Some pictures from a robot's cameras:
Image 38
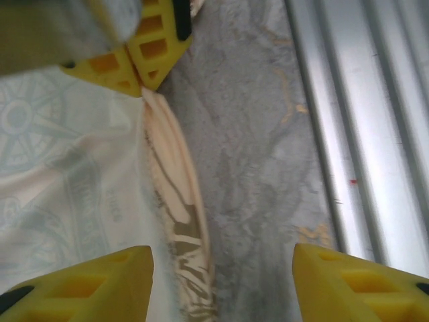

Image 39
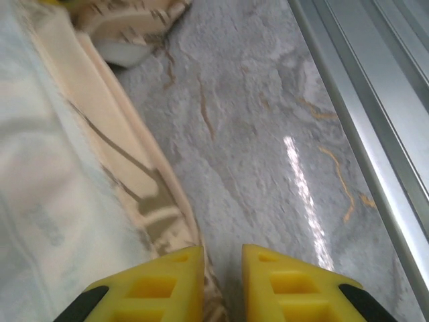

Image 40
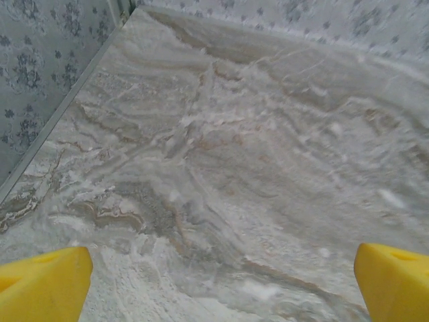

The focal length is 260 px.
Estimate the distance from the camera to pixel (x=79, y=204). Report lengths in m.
0.293
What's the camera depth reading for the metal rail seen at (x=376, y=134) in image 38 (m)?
0.145
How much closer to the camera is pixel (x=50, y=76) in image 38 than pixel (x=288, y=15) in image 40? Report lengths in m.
0.269
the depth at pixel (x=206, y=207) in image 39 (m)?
0.114
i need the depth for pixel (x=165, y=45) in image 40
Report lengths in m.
0.423
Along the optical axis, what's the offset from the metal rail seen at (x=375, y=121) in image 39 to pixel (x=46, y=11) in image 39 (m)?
-0.028
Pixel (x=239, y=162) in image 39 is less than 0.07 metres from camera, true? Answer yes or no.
no
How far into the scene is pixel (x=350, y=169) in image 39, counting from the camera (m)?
0.118
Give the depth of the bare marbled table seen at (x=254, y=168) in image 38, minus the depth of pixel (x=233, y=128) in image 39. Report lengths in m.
0.020
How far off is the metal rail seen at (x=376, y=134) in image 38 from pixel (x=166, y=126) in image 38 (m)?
0.114
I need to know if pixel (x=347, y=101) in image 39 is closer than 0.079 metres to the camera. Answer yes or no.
no
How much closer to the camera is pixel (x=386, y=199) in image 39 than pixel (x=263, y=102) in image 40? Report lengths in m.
0.265
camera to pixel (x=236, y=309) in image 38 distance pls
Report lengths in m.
0.139
